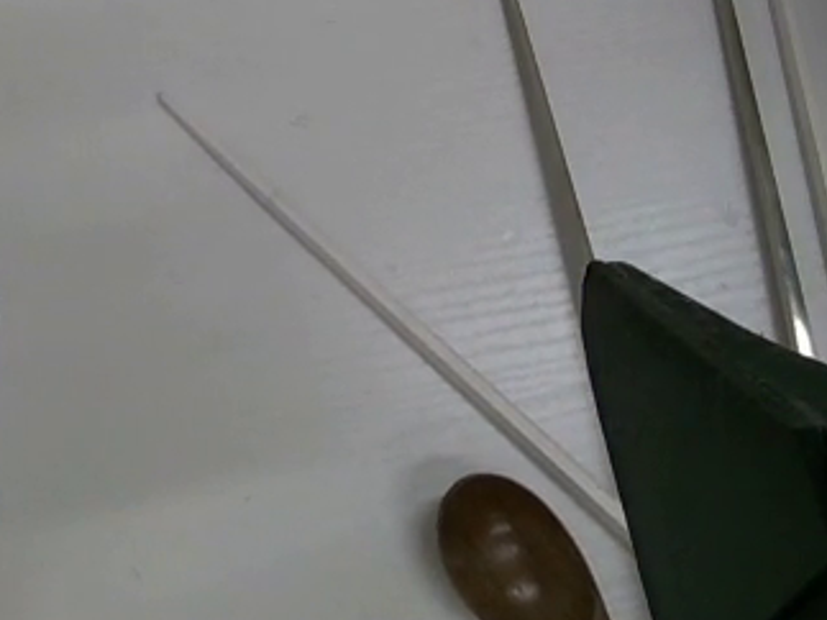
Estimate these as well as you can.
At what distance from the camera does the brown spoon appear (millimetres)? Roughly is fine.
That's 247 millimeters.

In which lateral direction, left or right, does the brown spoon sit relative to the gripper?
For the brown spoon, it's right.

